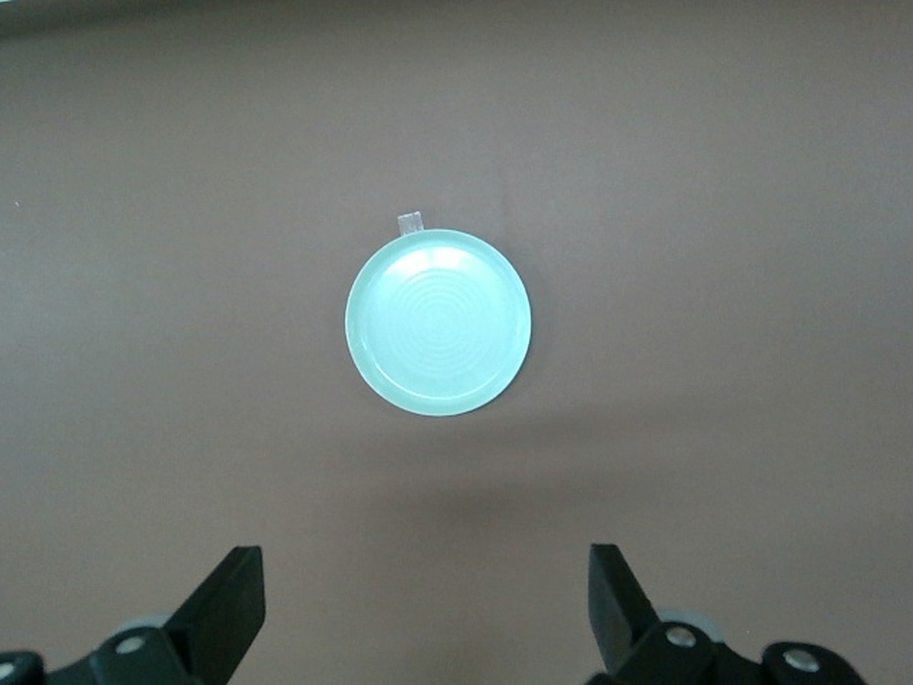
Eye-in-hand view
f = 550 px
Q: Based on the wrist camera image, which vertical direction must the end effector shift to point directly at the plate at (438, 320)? Up, in the image.
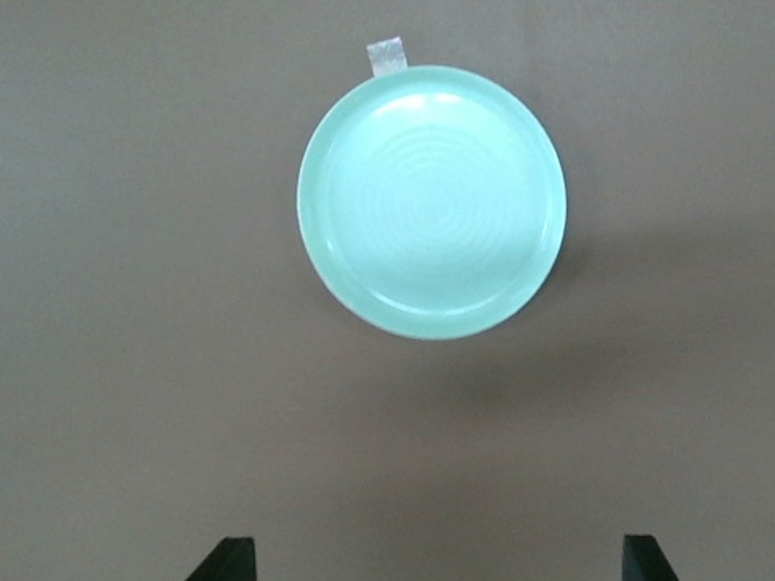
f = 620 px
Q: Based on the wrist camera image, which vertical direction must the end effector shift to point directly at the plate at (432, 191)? Up, in the image.
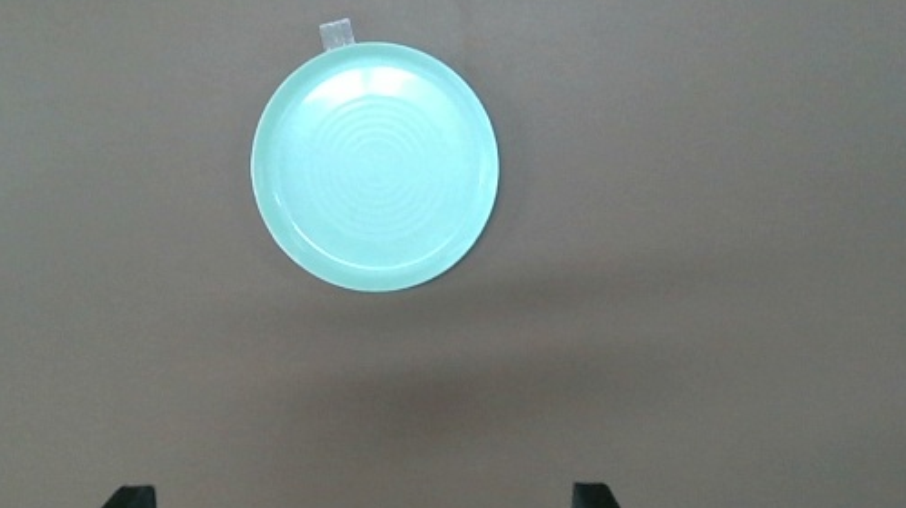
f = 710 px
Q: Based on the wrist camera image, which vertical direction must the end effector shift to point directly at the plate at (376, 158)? Up, in the image.
